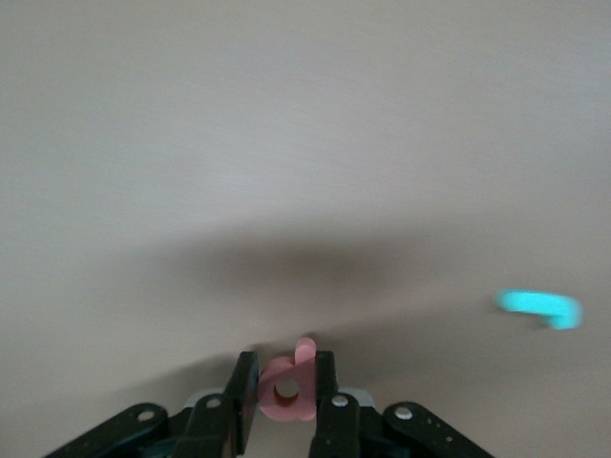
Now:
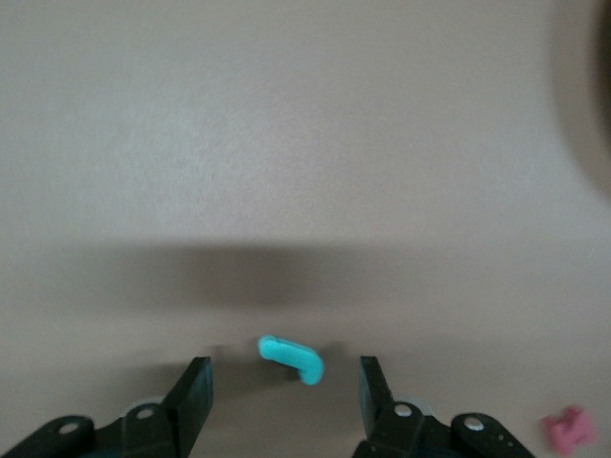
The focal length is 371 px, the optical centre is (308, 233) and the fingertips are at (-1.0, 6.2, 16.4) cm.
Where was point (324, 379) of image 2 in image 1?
[585, 321]
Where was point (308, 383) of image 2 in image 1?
[566, 327]
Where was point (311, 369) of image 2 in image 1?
[568, 313]
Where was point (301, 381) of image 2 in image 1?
[554, 327]
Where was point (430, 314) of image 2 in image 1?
out of view
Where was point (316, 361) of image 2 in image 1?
[573, 303]
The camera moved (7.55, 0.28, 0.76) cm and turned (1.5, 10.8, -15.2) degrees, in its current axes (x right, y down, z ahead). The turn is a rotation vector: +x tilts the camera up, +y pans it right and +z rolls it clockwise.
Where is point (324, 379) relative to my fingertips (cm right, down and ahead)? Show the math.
In image 1: (585, 321)
Lens distortion: small
With the camera's turn undone = (585, 321) rotated by (-1.5, -10.8, 15.2) degrees = (462, 376)
Shift in x = 462 - 324 = 138 px
Pixels from centre = 462 - 308 = 154 px
Depth = (focal length * move right - pixels from centre * move ahead) / shift = (371 * 7.55 - 154 * 0.76) / 138 = (2801.05 - 117.04) / 138 = 2684.01 / 138 = 19.4 cm
Right of the camera = (x - centre x) * depth / focal length = (324 - 308) * 19.4 / 371 = 0.8 cm
Down from the camera = (y - centre y) * depth / focal length = (379 - 233) * 19.4 / 371 = 7.6 cm
From the fingertips = (right, down, depth) - fingertips = (0.8, 7.6, 19.4) - (-1.0, 6.2, 16.4) = (1.8, 1.4, 3.0) cm
Would closing now pinch that exact spot? no
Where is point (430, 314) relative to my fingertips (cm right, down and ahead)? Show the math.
In image 1: out of view, so can't triangulate
Estimated depth ~ 19.8 cm
Right of the camera = (x - centre x) * depth / focal length = (430 - 308) * 19.8 / 371 = 6.5 cm
Down from the camera = (y - centre y) * depth / focal length = (314 - 233) * 19.8 / 371 = 4.3 cm
From the fingertips = (right, down, depth) - fingertips = (6.5, 4.3, 19.8) - (-1.0, 6.2, 16.4) = (7.5, -1.9, 3.4) cm
Would closing now pinch that exact spot? no
